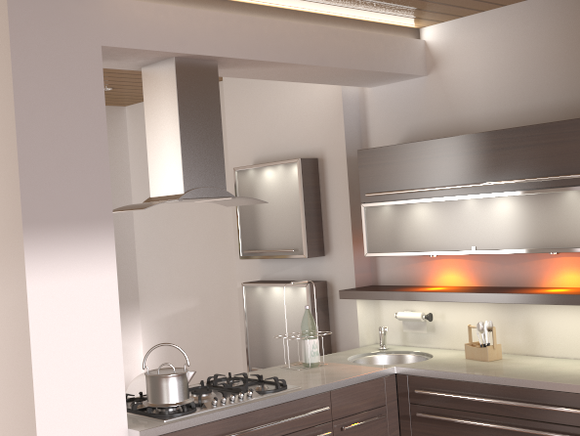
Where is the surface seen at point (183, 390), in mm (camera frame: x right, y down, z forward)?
(-447, 721, 3596)

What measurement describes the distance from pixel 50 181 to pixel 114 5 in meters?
0.79

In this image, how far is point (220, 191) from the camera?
388cm

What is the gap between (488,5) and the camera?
178 inches

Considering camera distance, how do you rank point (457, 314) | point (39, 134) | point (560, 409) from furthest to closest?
point (457, 314) > point (560, 409) > point (39, 134)

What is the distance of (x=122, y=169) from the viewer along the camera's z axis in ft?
22.8

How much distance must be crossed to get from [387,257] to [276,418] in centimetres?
160

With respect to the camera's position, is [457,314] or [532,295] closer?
[532,295]

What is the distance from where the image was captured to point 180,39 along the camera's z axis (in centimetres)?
368

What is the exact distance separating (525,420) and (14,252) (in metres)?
2.35

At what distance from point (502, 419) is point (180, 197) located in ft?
5.85

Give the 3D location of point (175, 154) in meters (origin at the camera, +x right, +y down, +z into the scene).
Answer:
(-0.50, -0.28, 3.77)

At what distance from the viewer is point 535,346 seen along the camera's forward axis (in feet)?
14.9

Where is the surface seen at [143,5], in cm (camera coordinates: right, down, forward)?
(-61, -88, 355)

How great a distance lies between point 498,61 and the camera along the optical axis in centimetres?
461

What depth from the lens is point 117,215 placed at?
6.88 m

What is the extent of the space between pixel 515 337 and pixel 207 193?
1.87 meters

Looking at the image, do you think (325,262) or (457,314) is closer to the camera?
(457,314)

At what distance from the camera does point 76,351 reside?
3242 mm

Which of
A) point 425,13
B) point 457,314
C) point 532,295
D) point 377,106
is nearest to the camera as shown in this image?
point 532,295

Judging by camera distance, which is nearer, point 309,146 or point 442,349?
point 442,349

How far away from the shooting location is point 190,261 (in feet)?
21.3

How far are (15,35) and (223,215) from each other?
126 inches
